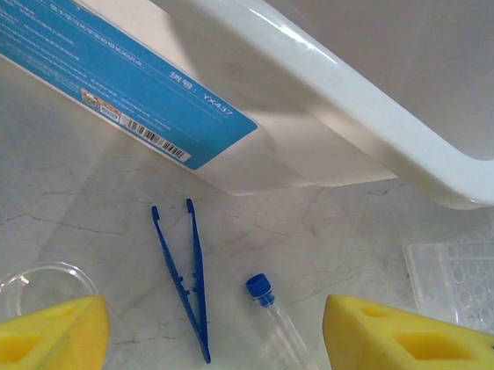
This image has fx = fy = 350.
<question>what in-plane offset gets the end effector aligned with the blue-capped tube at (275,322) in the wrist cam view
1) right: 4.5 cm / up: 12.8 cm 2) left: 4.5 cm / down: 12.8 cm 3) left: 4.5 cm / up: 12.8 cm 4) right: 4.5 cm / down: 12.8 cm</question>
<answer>4</answer>
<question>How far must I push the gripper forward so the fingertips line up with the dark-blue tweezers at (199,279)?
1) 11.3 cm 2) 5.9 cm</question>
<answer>1</answer>
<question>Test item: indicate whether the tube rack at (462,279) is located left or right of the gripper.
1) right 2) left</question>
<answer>1</answer>
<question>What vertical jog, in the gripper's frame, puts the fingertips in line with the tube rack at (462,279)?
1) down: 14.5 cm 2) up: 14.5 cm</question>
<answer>1</answer>
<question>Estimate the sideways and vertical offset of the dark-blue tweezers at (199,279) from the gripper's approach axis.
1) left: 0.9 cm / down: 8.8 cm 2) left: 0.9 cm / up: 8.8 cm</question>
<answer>1</answer>
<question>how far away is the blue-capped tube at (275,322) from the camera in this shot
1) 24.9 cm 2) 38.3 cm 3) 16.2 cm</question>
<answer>1</answer>
